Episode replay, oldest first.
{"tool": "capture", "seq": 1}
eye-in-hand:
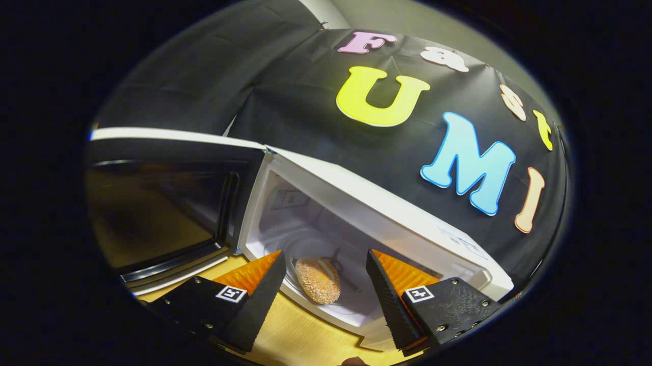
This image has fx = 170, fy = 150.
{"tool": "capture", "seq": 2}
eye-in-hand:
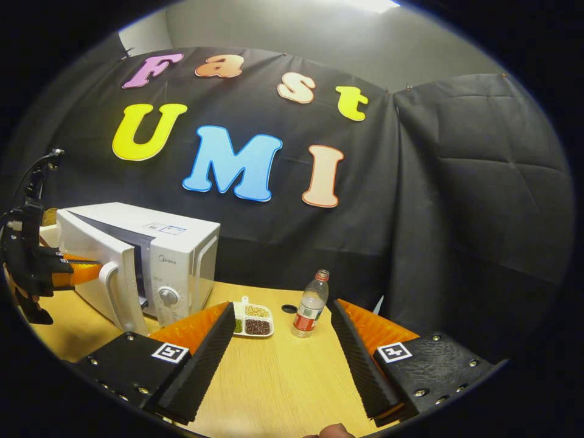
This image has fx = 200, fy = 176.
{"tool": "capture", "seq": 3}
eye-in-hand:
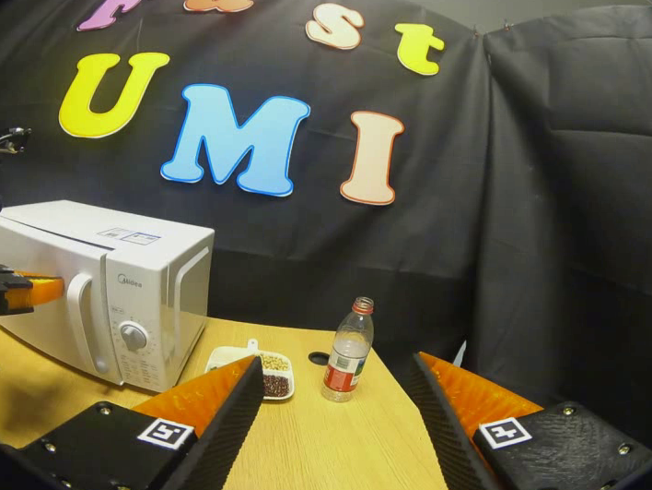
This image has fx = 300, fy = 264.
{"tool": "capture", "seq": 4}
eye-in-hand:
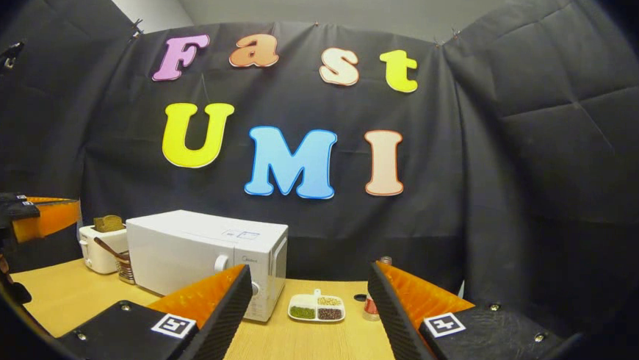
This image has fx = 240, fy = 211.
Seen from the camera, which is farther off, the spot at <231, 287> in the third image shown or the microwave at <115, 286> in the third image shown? The spot at <231, 287> in the third image shown
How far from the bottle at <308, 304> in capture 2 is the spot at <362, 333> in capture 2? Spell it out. Thirty-three centimetres
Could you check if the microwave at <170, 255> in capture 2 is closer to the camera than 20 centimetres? No
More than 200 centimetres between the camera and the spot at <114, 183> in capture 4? No
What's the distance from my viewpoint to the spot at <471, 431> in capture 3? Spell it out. Seven centimetres
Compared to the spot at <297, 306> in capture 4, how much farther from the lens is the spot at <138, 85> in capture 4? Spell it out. Twenty-seven centimetres
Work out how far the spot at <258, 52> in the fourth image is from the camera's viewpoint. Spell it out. Ninety-four centimetres
